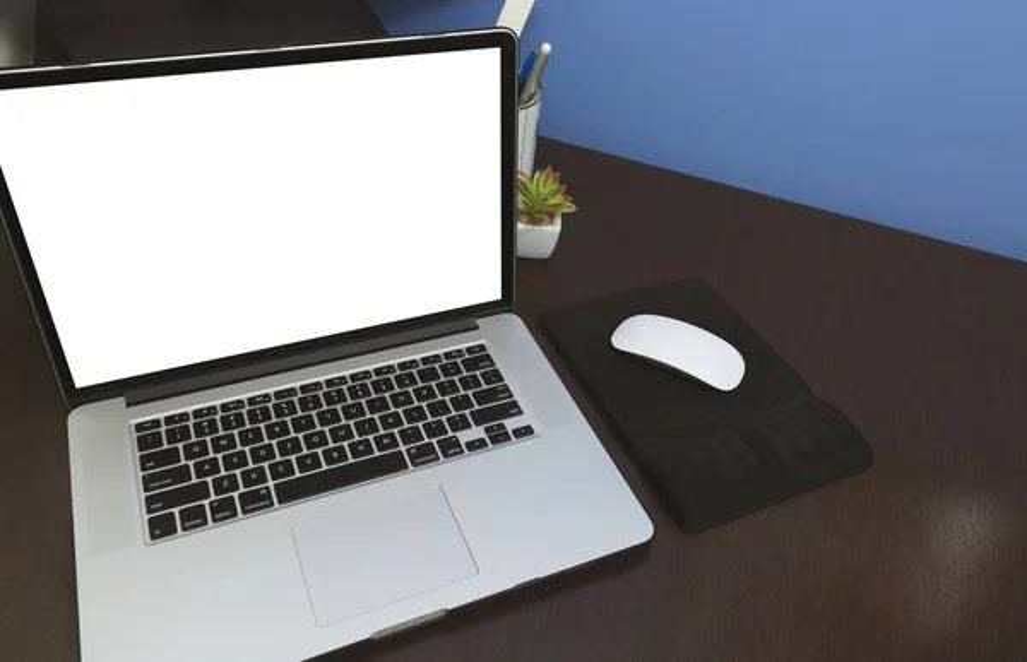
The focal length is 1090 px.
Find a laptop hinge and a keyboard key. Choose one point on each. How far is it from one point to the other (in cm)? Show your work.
Laptop hinge: at (293, 363), depth ≈ 81.6 cm
Keyboard key: at (339, 478), depth ≈ 75.1 cm
Offset across the image ≈ 8.9 cm
Depth offset = 81.6 - 75.1 = 6.5 cm
Straight-line distance = √(offset across the image² + depth offset²) = √(8.9² + 6.5²) = 11.0 cm
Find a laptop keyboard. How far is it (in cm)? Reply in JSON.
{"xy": [320, 437], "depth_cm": 77.0}
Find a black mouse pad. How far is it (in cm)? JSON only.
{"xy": [706, 419], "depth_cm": 83.1}
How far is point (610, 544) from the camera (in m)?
0.74
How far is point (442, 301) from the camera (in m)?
0.84
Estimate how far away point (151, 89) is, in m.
0.70
